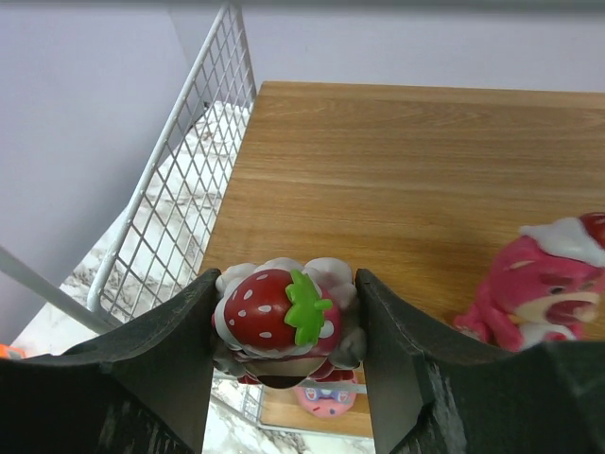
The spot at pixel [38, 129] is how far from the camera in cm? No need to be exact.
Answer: around 41 cm
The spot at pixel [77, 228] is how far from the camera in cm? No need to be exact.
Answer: around 50 cm
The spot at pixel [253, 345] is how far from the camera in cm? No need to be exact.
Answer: around 11 cm
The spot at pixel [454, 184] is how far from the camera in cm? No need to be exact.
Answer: around 20 cm
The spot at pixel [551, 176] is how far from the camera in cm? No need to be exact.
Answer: around 20 cm
